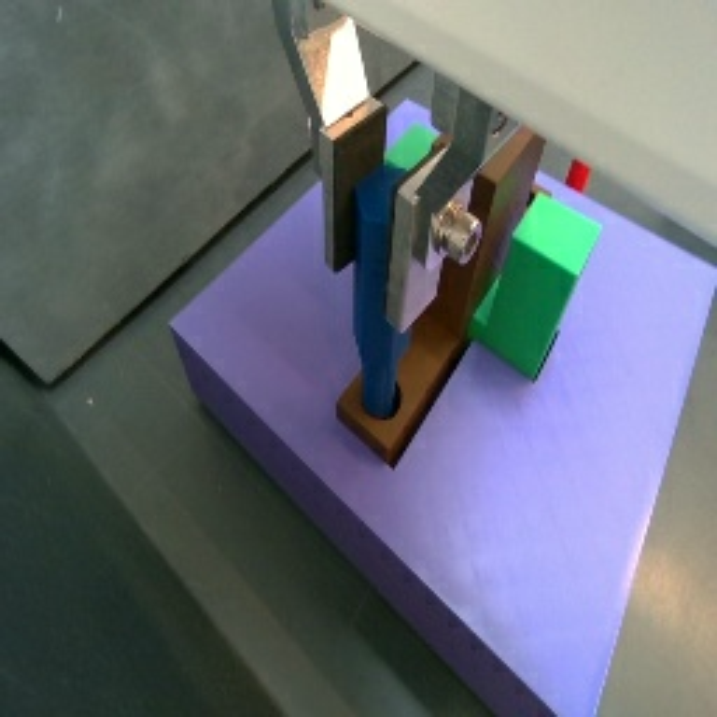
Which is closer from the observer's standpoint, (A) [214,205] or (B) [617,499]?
(B) [617,499]

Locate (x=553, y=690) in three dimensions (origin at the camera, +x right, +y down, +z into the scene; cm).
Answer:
(7.4, 9.0, 15.8)

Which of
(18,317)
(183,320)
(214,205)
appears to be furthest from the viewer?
(214,205)

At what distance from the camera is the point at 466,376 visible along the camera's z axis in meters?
0.222

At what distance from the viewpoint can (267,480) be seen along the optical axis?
0.253 metres

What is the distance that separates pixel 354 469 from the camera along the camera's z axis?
0.649 ft

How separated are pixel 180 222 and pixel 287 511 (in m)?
0.186

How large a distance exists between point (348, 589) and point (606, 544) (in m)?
0.120

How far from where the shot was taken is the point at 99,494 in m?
0.226

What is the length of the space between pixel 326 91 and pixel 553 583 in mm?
162

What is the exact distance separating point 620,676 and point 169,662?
0.667 feet

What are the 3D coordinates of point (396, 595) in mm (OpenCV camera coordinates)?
(22, 82, 205)

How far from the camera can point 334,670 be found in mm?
207

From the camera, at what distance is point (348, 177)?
0.446 feet

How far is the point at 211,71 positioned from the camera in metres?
0.340

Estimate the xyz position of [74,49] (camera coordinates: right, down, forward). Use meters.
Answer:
(-0.181, -0.154, 0.285)

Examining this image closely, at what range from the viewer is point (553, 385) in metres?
0.220

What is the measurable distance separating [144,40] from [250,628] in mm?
304

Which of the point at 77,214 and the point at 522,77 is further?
the point at 77,214

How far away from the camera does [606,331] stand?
9.35 inches

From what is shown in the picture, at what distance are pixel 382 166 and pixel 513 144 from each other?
68mm

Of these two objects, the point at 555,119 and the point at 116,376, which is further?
the point at 116,376

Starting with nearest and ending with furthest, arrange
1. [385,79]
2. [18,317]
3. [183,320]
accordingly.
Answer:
[183,320]
[18,317]
[385,79]
